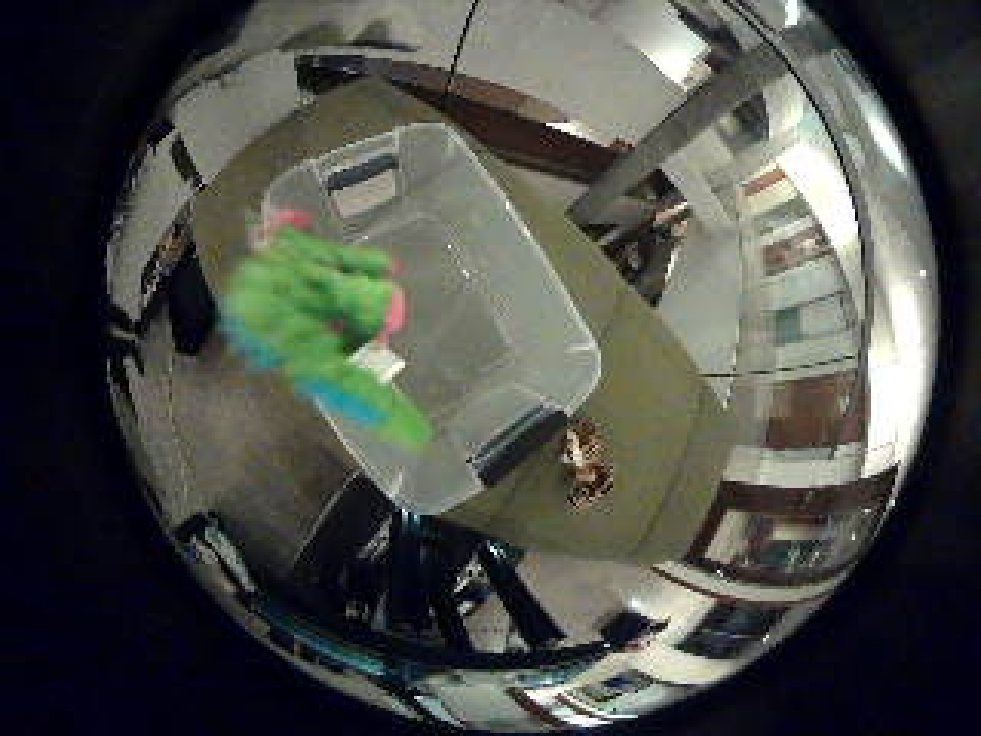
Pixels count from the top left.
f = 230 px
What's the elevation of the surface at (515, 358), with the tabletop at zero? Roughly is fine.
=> 17 mm
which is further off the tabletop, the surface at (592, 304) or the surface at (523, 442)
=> the surface at (523, 442)
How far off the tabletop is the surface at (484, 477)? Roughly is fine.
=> 199 mm
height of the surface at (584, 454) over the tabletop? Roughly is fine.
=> 84 mm
